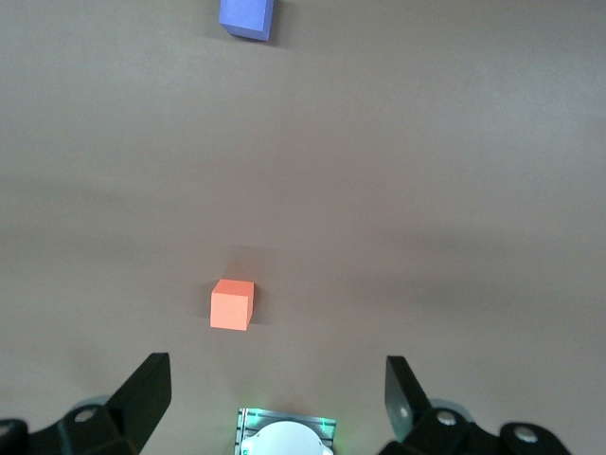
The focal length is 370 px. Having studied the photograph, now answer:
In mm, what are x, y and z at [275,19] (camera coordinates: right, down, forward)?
(-45, -307, 533)

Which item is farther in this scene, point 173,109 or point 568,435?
point 568,435

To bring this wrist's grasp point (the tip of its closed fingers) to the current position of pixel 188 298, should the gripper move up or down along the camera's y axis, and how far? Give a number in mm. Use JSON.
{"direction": "down", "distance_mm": 64}

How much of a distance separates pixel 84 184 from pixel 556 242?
797 millimetres

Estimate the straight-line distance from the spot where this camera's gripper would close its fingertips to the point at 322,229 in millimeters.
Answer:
459

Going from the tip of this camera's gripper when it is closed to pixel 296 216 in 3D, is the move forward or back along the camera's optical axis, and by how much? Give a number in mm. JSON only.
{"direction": "forward", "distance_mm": 449}

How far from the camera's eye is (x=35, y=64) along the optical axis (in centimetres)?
55.7

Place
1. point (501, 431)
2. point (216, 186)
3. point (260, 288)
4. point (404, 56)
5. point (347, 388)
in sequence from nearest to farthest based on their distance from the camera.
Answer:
point (501, 431)
point (404, 56)
point (216, 186)
point (260, 288)
point (347, 388)

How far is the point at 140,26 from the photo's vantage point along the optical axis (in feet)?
1.769

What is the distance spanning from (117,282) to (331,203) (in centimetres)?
40.7

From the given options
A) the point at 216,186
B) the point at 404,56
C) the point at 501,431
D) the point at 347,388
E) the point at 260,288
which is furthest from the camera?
the point at 347,388

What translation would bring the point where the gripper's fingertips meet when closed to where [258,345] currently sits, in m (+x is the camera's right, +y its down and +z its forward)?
(-0.076, 0.157, 0.517)

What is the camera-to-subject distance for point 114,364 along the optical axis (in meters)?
0.699

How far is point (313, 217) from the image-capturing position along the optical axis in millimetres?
612

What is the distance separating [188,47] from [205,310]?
1.429 ft

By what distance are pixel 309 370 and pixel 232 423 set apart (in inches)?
7.87

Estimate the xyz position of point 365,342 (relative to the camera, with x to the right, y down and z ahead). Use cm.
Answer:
(11.1, 20.9, 67.3)

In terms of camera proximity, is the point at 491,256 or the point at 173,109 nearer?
the point at 173,109

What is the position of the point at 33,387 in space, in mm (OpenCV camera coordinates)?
(-537, 312, 717)

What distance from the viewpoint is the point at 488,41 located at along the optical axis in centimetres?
53.4

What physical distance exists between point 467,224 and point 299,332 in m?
0.348

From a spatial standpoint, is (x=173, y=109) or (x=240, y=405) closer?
(x=173, y=109)

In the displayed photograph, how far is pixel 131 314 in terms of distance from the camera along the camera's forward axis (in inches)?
26.34

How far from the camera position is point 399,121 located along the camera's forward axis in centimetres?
56.8

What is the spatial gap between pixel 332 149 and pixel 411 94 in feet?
0.474

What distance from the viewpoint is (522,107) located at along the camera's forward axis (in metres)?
0.557

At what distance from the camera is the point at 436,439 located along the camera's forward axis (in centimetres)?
9.6
